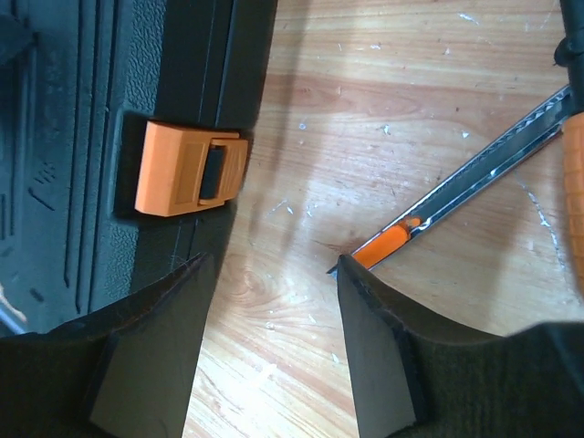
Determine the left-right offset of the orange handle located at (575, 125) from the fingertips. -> 3.4 inches right
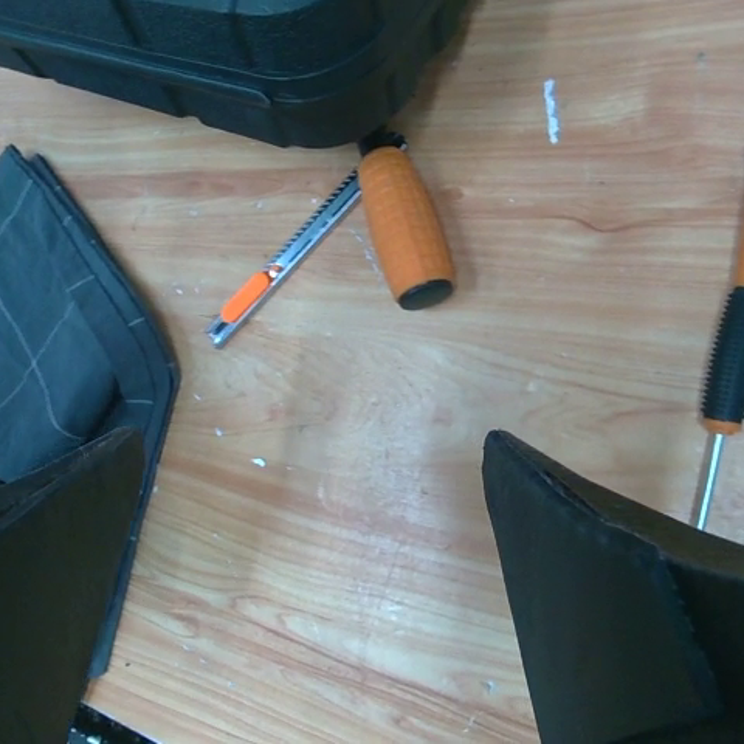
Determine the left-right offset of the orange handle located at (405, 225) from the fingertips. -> 1.3 inches right
